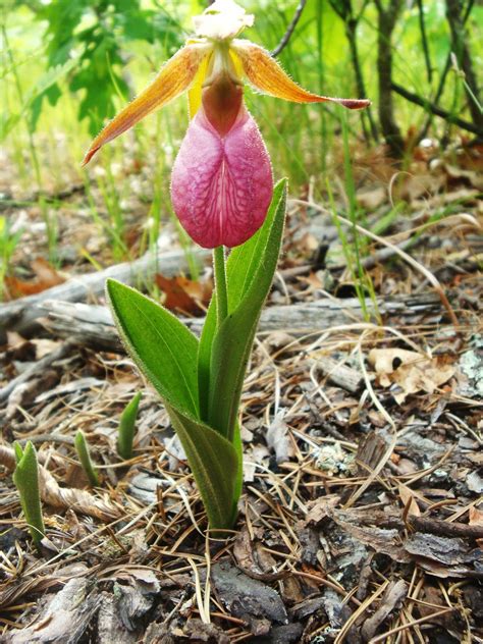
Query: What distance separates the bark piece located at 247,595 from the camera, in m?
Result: Roughly 0.322 m.
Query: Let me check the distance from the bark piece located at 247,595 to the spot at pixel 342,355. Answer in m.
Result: 0.163 m or so.
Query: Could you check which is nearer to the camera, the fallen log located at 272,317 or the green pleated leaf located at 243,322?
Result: The green pleated leaf is the nearer one.
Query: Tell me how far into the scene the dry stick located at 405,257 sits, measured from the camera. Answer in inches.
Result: Depth: 18.4 in.
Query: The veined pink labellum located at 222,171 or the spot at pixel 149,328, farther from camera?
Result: That's the spot at pixel 149,328.
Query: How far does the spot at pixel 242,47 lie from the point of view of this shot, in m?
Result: Around 0.296 m.
